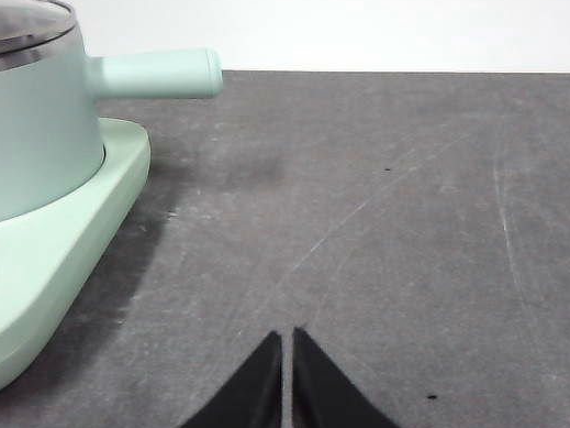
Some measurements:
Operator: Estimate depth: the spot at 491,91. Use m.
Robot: 0.625 m.
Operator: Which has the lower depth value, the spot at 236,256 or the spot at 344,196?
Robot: The spot at 236,256.
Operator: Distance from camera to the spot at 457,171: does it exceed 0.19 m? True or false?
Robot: True.
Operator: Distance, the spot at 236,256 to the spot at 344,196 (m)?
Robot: 0.117 m.
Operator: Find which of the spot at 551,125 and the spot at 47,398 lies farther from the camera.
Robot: The spot at 551,125.
